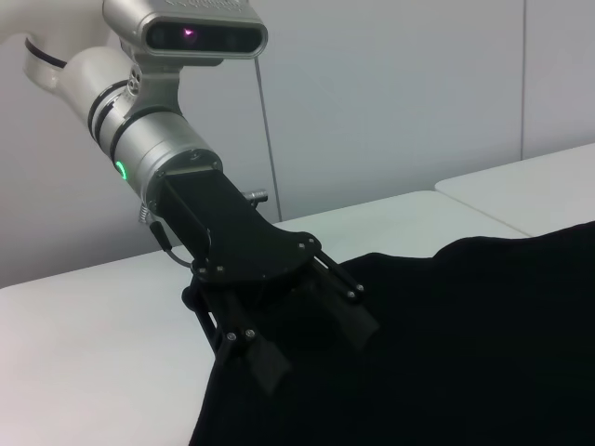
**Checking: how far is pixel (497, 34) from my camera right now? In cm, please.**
About 81.1 centimetres from the camera.

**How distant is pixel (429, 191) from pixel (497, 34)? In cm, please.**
Roughly 24.7 centimetres.

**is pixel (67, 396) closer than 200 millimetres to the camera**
No

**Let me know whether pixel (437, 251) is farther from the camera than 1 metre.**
No

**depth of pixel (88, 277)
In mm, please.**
Approximately 672 millimetres.

